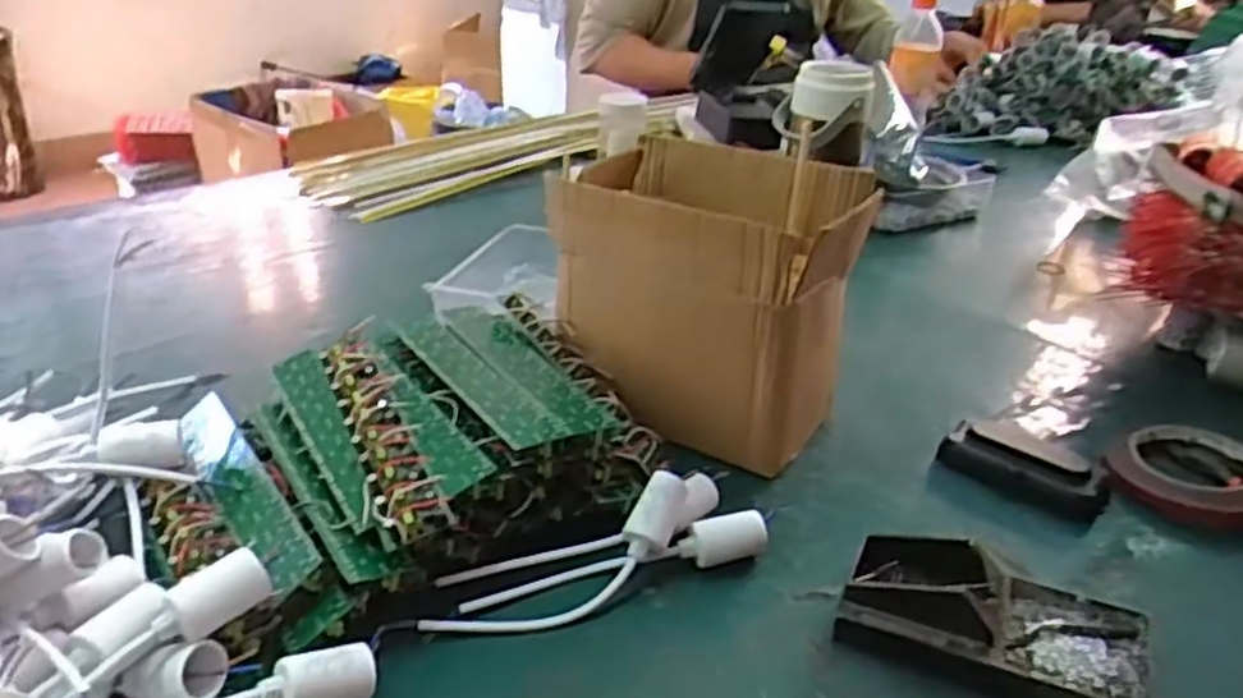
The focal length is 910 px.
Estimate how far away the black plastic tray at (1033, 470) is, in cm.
63.6
